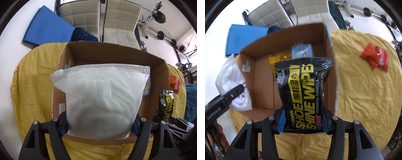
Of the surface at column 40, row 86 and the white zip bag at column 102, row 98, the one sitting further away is the surface at column 40, row 86.
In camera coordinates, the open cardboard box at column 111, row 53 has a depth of 211 millimeters.
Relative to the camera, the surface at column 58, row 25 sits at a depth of 374 millimeters.
